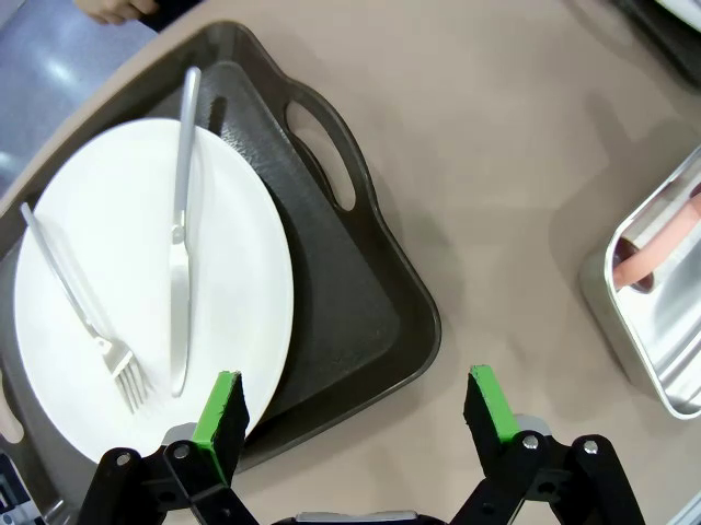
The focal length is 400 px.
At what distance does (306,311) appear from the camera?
0.243 meters

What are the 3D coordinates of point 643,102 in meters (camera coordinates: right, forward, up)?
(0.229, 0.230, 0.130)

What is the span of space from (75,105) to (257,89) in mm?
1666

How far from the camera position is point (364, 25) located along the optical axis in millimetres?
262

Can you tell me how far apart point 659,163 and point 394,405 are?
10.24 inches

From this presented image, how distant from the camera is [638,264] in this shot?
180 millimetres

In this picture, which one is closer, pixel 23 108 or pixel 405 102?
pixel 405 102

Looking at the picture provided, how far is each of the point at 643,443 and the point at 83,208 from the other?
450 mm

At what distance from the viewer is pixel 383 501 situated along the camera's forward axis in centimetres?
22.8

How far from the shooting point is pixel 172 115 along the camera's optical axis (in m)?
0.270

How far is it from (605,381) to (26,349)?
17.23 inches

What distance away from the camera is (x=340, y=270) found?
243 millimetres

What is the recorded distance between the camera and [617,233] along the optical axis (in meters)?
0.173

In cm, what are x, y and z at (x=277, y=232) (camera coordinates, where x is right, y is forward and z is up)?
(-4.2, 22.7, 2.1)

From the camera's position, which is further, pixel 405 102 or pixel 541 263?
pixel 405 102

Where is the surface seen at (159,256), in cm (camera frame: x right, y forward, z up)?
(-12.8, 24.7, 0.8)

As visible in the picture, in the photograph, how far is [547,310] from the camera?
228 millimetres

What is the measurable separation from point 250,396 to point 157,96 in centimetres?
23.4

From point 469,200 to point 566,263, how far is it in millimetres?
75

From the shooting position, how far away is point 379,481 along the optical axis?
0.230 meters

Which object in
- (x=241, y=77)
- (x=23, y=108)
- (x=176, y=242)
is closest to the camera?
(x=176, y=242)

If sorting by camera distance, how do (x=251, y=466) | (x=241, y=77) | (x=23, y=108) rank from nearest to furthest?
(x=251, y=466) → (x=241, y=77) → (x=23, y=108)
